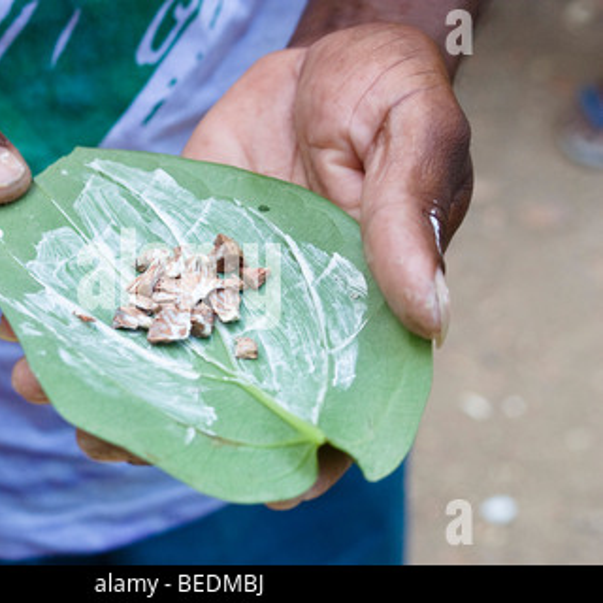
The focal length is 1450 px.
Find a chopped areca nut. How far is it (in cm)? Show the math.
Location: (189, 293)
Edges: (115, 313), (268, 272)
Size in the image = √((268 - 115)² + (313 - 272)²) = 158 px
True size ≈ 4.4 cm
Distance = focal length × true size / size in the image = 1450 × 4.4 / 158 = 40.4 cm
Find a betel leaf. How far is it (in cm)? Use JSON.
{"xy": [204, 379], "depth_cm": 38.1}
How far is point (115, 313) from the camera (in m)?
0.396
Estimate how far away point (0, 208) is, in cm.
41.1
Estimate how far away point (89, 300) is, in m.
0.401
